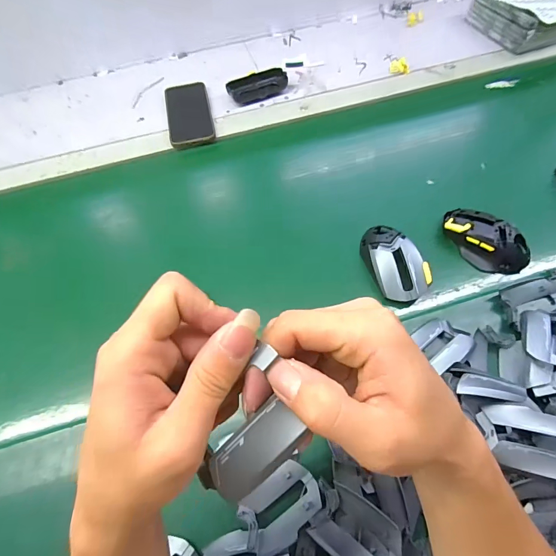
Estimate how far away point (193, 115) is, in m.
0.64
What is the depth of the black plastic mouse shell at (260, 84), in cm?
67.3
